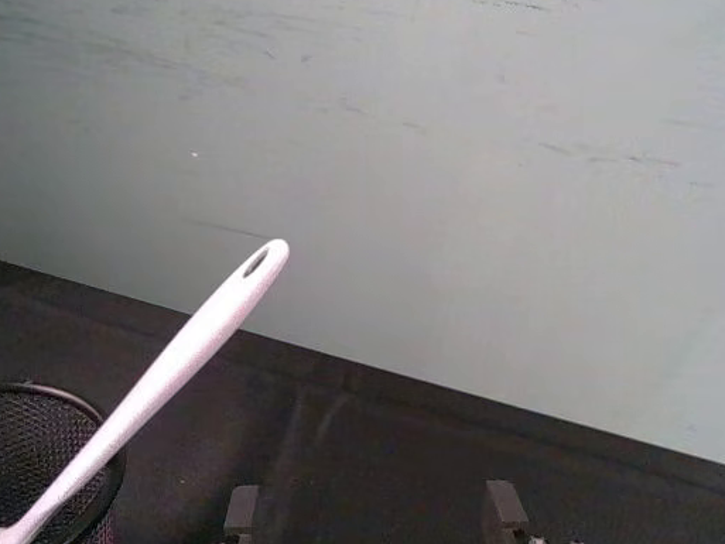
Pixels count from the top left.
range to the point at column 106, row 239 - 79.2 cm
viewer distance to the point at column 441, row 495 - 31.3 cm
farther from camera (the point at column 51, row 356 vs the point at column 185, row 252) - The point at column 185, row 252
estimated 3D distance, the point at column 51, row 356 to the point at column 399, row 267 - 44.5 cm
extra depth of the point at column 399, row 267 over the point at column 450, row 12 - 12.4 cm
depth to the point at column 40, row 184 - 77.9 cm
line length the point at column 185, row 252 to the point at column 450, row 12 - 45.4 cm
